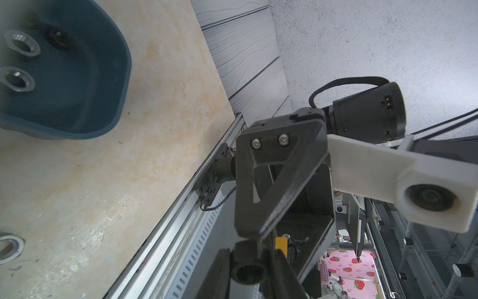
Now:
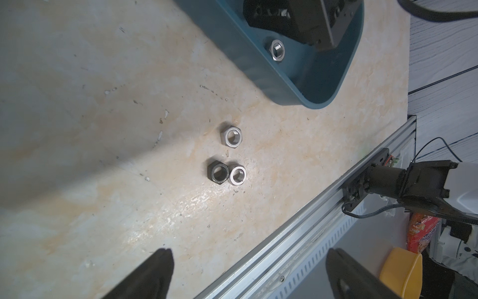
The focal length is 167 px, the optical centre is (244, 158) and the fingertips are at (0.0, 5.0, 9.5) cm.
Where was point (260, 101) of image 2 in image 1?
[18, 143]
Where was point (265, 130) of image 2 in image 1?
[46, 174]
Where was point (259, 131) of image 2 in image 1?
[33, 178]
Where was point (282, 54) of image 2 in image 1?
[30, 83]
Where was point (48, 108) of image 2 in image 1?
out of view
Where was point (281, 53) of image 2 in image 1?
[28, 81]
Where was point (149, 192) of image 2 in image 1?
out of view
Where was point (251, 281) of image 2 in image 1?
out of view
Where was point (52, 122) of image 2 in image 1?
out of view
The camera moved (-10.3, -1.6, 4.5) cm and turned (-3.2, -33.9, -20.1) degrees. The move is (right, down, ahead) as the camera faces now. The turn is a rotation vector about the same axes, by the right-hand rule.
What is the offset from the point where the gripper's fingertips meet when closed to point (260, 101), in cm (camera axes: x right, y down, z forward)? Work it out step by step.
In image 1: (18, 143)
Lens distortion: small
Corrected for the turn = (18, 143) rotated by (3.2, 33.9, 20.1) degrees = (194, 104)
Shift in x = 194 - 260 = -66 px
Pixels from centre = 194 - 244 = -50 px
Depth = (focal length * move right - pixels from centre * move ahead) / shift = (167 * (-10.3) - (-50) * 4.5) / (-66) = (-1720.1 - (-225)) / (-66) = -1495.1 / (-66) = 22.7 cm
Right of the camera ≈ 2.1 cm
Down from the camera ≈ -7.2 cm
From the fingertips = (right, down, depth) - fingertips = (2.1, -7.2, 22.7) - (0.0, 5.0, 9.5) = (2.1, -12.2, 13.2) cm
If I closed now, would that point be between the fingertips? no
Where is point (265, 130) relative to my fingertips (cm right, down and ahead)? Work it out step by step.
In image 1: (46, 174)
Lens distortion: small
Corrected for the turn = (46, 174) rotated by (3.2, 33.9, 20.1) degrees = (200, 128)
Shift in x = 200 - 265 = -65 px
Pixels from centre = 200 - 244 = -44 px
Depth = (focal length * move right - pixels from centre * move ahead) / shift = (167 * (-10.3) - (-44) * 4.5) / (-65) = (-1720.1 - (-198)) / (-65) = -1522.1 / (-65) = 23.4 cm
Right of the camera ≈ 2.9 cm
Down from the camera ≈ -3.6 cm
From the fingertips = (right, down, depth) - fingertips = (2.9, -3.6, 23.4) - (0.0, 5.0, 9.5) = (2.9, -8.6, 13.9) cm
If I closed now, would that point be between the fingertips? no
